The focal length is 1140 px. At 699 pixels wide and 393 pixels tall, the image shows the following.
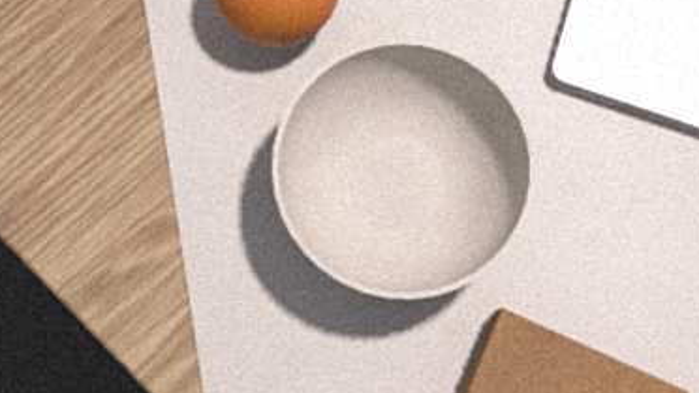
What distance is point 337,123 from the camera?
2.120ft

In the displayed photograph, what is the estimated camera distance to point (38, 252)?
2.117ft

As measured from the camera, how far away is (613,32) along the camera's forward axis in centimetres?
66.4

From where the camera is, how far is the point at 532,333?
617mm

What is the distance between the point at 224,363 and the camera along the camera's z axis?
25.09 inches

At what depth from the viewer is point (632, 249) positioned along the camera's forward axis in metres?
0.66

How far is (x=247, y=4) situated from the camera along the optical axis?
0.61 metres
